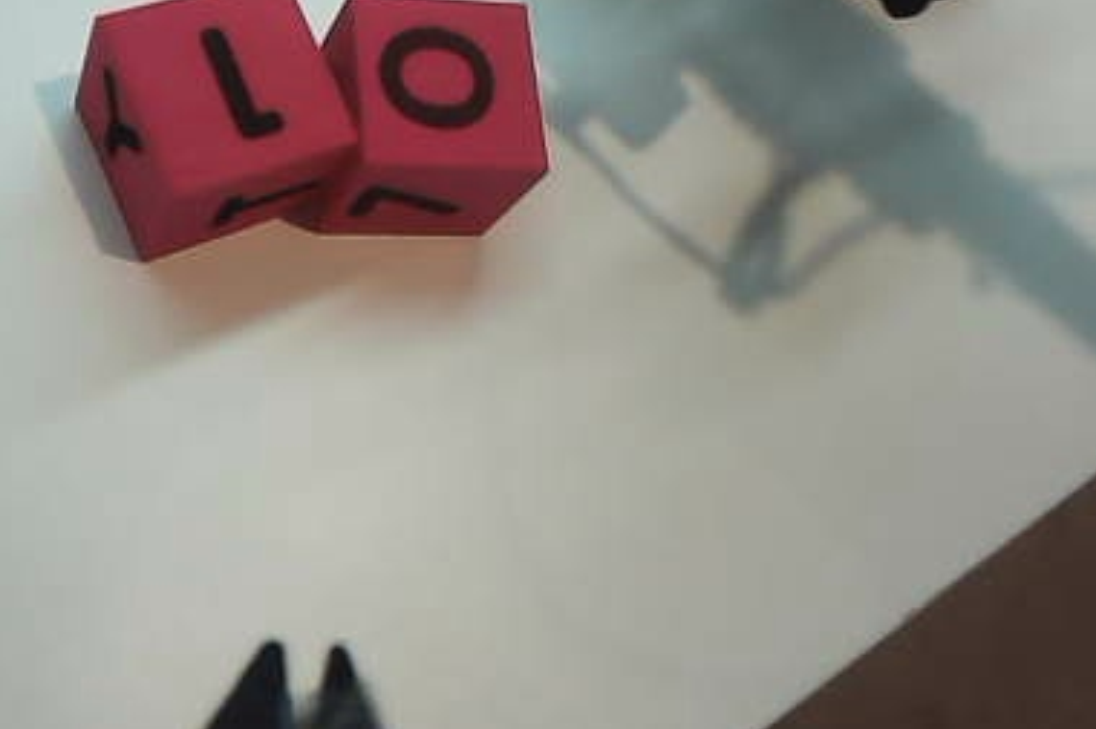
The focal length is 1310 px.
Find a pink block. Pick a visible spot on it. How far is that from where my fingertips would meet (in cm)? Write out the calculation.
Where the fingertips would meet: pixel (300, 698), depth: about 9.5 cm
Pink block: pixel (209, 96), depth: about 31.5 cm
Forward = object depth - fingertip depth = 31.5 - 9.5 = 22.0 cm
Right of the fingertips: about -4.4 cm
Down from the fingertips: about -5.7 cm
Straight-line distance = sqrt(forward^2 + right^2 + down^2) = sqrt(22.0^2 + (-4.4)^2 + (-5.7)^2) = 23.1 cm
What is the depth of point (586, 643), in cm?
34.6
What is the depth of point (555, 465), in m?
0.362
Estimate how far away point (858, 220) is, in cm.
42.9
